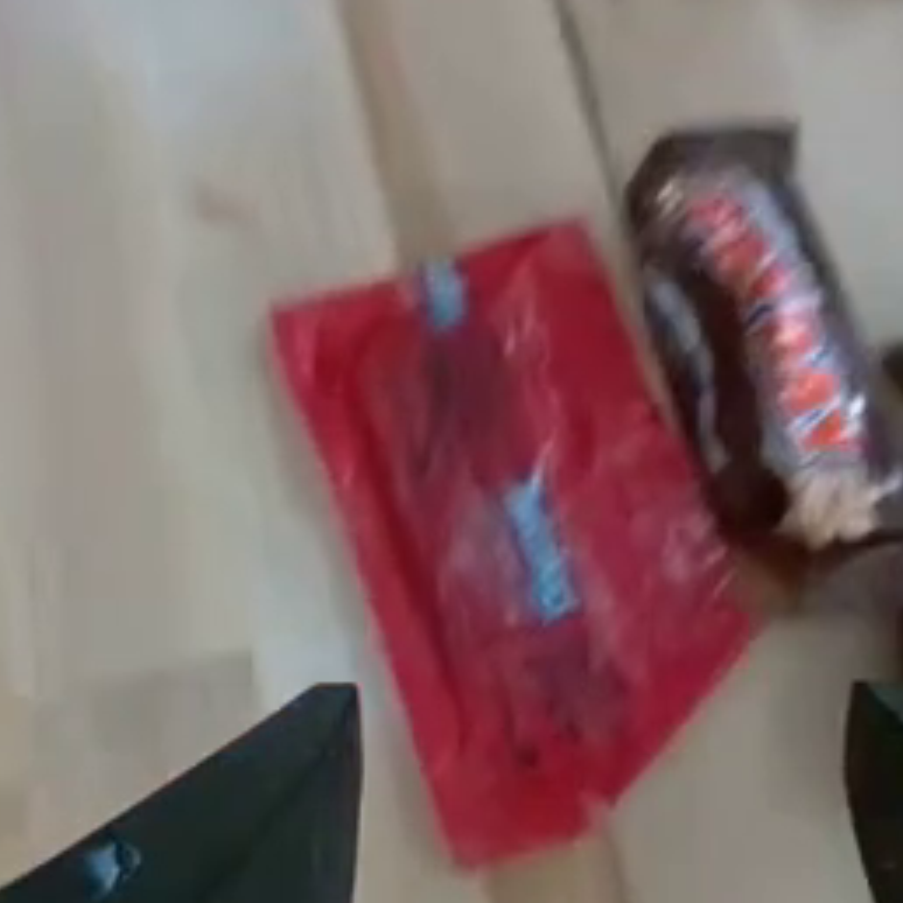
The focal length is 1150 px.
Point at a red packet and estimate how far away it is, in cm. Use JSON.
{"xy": [568, 628], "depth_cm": 20.1}
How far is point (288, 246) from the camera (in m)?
0.223
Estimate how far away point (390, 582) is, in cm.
20.6
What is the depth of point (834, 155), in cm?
23.1
